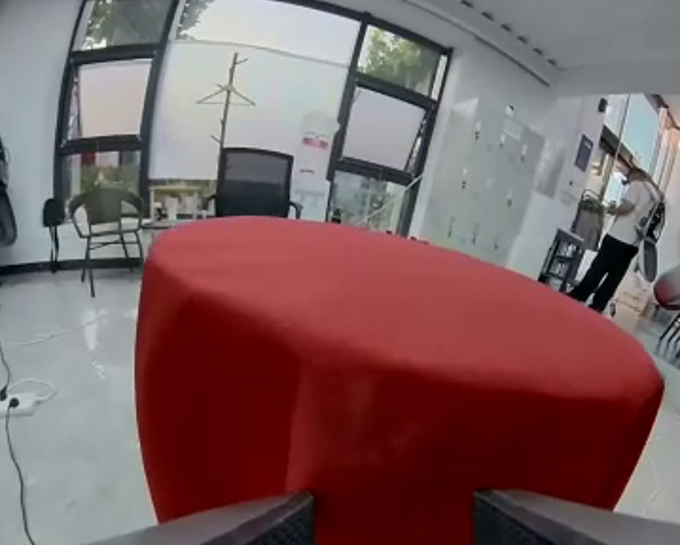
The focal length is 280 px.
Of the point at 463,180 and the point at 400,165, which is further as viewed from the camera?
the point at 400,165

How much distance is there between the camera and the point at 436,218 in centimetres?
259.6

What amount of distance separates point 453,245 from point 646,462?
7.208 ft

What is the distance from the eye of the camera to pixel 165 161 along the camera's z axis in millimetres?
2473

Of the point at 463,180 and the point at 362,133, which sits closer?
the point at 463,180

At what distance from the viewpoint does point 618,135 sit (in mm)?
3325

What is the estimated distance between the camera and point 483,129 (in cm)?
227.5

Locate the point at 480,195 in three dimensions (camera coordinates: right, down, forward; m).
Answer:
(1.213, -0.747, 2.434)

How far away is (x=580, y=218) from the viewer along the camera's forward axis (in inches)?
127.22

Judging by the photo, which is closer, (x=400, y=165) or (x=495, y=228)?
(x=495, y=228)

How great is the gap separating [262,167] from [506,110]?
2.074 m

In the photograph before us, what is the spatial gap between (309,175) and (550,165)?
2.797m

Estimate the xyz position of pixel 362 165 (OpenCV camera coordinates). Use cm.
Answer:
(20.0, -105.7, 287.8)

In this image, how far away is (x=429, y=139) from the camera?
9.534 ft

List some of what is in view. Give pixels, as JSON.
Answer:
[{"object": "red tablecloth", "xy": [385, 362]}]

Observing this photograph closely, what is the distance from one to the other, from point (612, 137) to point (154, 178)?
5.933 m

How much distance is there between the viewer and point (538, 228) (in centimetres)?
260.0

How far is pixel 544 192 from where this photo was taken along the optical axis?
9.827 ft
